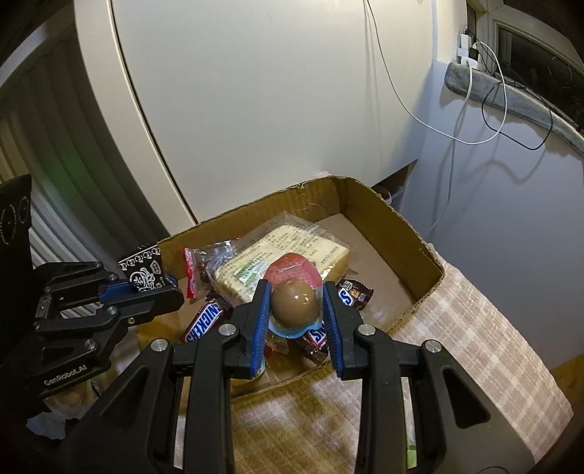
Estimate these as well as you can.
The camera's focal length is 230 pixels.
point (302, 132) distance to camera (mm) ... 319
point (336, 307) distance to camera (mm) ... 95
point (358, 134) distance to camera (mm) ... 390
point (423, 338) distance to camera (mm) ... 175
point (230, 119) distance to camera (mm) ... 245
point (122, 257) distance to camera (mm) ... 105
